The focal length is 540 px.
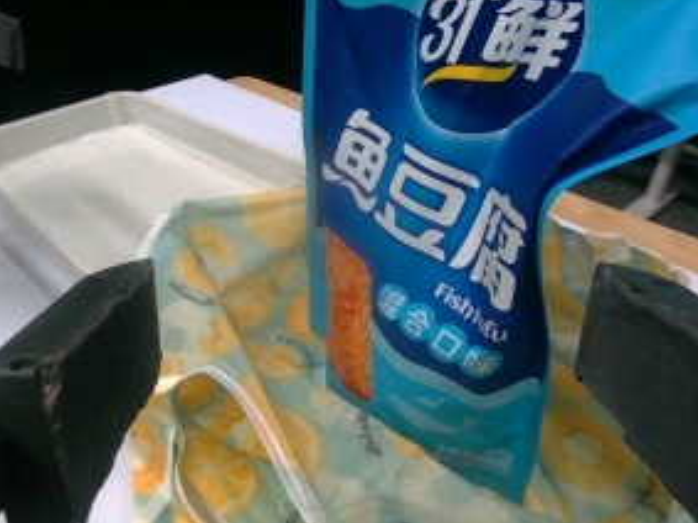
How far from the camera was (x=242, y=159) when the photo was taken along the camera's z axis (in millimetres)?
515

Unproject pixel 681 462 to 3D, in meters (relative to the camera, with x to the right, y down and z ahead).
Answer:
(0.043, 0.026, 0.071)

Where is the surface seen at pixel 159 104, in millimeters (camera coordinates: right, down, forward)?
(-211, -174, 583)

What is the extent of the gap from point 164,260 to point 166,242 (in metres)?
0.01

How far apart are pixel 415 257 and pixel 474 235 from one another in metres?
0.03

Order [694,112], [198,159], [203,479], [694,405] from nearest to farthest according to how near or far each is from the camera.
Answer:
1. [694,405]
2. [694,112]
3. [203,479]
4. [198,159]

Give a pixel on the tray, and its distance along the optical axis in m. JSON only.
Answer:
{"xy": [90, 181], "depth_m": 0.516}

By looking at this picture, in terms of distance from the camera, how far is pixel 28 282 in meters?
0.39

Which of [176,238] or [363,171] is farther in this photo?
[176,238]

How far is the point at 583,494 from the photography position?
0.26 meters

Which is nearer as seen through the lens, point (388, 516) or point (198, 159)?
point (388, 516)

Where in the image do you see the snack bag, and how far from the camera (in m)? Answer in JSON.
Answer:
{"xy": [459, 218], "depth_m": 0.208}

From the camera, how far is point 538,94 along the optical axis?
0.18 meters

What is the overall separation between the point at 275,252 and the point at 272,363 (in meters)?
0.07

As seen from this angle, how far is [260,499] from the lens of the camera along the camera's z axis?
0.25 m

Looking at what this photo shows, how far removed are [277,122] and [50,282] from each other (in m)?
0.34

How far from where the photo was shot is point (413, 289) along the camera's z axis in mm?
218

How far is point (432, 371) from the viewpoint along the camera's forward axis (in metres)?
0.22

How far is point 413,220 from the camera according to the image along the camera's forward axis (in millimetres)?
214
